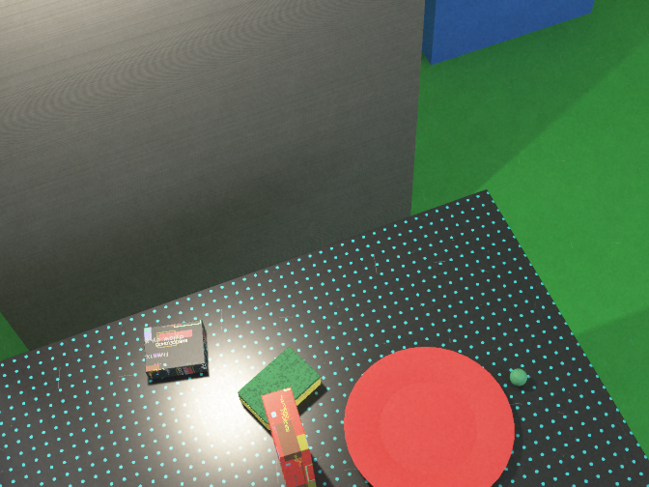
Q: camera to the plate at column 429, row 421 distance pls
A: I'd estimate 4.4 feet.
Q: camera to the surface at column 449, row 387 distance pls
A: I'd estimate 4.5 feet.
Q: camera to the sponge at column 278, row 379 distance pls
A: I'd estimate 4.4 feet.
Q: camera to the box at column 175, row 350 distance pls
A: I'd estimate 4.5 feet.
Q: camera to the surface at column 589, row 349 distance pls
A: I'd estimate 6.9 feet.
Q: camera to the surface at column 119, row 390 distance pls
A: I'd estimate 4.5 feet.
